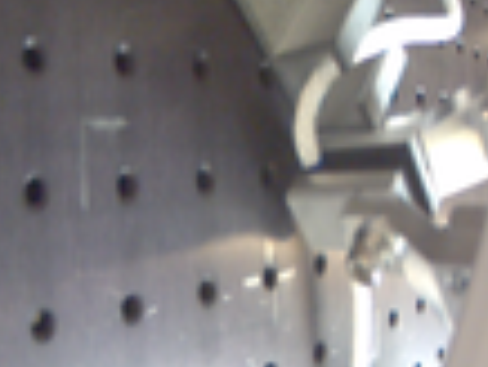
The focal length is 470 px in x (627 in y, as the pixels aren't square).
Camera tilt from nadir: 39°
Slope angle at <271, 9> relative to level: 2°
